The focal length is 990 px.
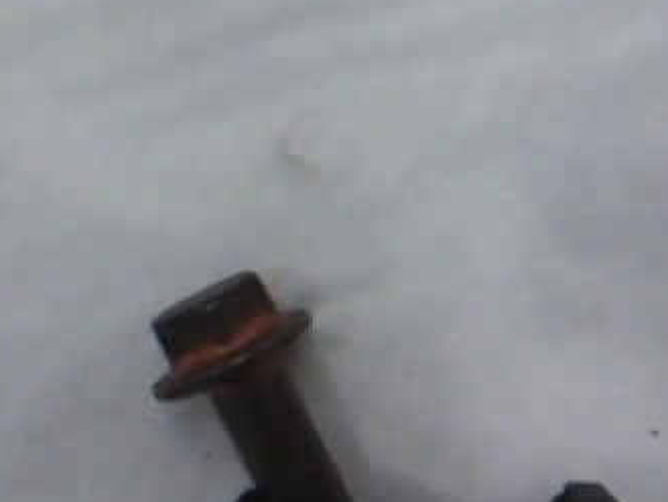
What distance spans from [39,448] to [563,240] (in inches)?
2.91

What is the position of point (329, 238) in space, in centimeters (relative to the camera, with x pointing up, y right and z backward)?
(0.2, 0.0, -12.9)

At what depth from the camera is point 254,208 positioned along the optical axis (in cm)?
12.9

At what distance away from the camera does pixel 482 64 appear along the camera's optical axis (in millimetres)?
125

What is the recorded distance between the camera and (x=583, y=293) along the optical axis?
128 mm

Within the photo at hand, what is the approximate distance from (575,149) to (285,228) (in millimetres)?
39

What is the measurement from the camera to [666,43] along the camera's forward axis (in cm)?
12.4

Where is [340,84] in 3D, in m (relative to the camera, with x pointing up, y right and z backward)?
(0.021, 0.001, -0.127)

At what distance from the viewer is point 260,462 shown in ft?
0.395

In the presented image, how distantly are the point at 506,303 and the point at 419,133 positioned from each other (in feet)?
0.082

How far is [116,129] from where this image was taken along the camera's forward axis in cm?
12.9

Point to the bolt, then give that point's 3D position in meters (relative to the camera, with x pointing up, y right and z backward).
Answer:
(299,484), at (-0.028, -0.004, -0.120)

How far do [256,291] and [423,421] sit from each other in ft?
0.095

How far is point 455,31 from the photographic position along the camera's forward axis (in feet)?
0.411

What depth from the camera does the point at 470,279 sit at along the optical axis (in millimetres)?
128
